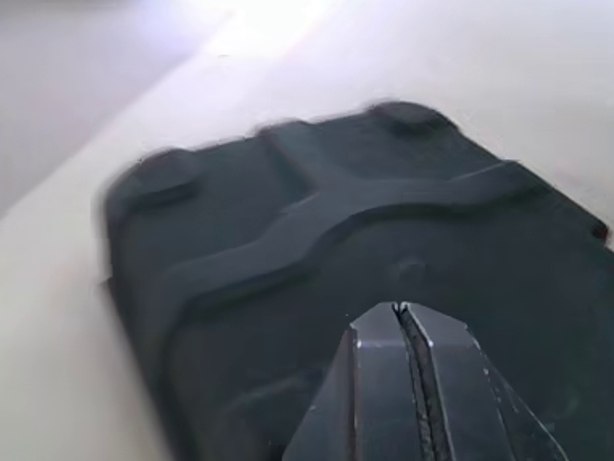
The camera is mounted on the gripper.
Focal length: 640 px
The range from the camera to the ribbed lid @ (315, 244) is 19.5 cm.
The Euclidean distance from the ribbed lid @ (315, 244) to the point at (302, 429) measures 13.1 cm.
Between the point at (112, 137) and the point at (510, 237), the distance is 23.3 cm.
